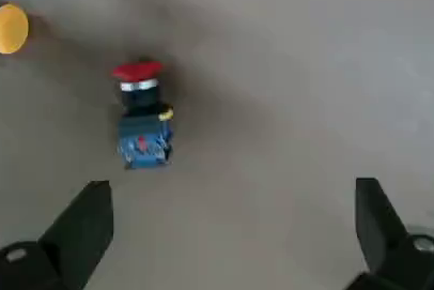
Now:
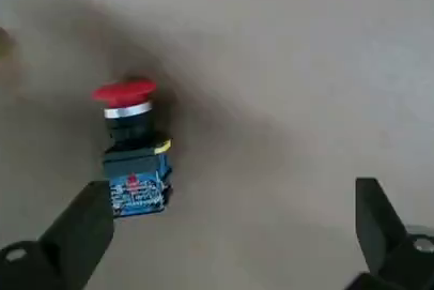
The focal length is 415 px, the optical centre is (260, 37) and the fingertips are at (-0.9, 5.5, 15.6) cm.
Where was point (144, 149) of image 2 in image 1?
[151, 115]
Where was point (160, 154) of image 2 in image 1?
[164, 121]
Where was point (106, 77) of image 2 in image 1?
[121, 57]
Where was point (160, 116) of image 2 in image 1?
[165, 86]
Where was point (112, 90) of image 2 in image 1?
[127, 69]
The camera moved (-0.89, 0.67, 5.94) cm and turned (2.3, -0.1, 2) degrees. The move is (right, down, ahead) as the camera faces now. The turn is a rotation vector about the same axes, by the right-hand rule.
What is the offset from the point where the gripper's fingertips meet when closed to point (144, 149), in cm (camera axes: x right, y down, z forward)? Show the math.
Match in image 1: (151, 115)
Lens distortion: small
Corrected for the turn = (151, 115) rotated by (-2.3, 0.1, -2) degrees = (154, 136)
Shift in y = 136 - 149 = -13 px
Pixels from centre = 136 - 37 = 99 px
Depth = (focal length * move down - pixels from centre * move ahead) / shift = (415 * 0.67 - 99 * 5.94) / (-13) = (278.05 - 588.06) / (-13) = -310.01 / (-13) = 23.8 cm
Right of the camera = (x - centre x) * depth / focal length = (144 - 260) * 23.8 / 415 = -6.7 cm
Down from the camera = (y - centre y) * depth / focal length = (149 - 37) * 23.8 / 415 = 6.4 cm
Offset = (right, down, depth) - fingertips = (-6.7, 6.4, 23.8) - (-0.9, 5.5, 15.6) = (-5.8, 0.9, 8.2) cm
Between the fingers? no
